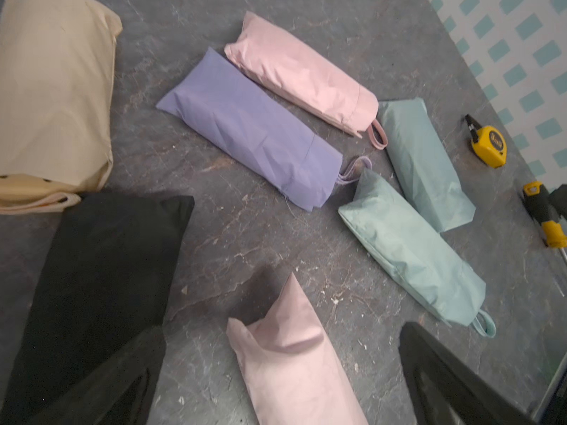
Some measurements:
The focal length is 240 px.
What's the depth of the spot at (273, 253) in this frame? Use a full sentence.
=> From the viewpoint of this photo, the spot at (273, 253) is 22.0 centimeters away.
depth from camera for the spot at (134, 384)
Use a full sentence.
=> The camera sees the spot at (134, 384) at a depth of 8.5 centimeters.
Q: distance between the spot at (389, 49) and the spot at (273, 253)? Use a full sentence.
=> distance from the spot at (389, 49) to the spot at (273, 253) is roughly 40.5 centimeters
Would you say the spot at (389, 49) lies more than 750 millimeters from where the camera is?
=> no
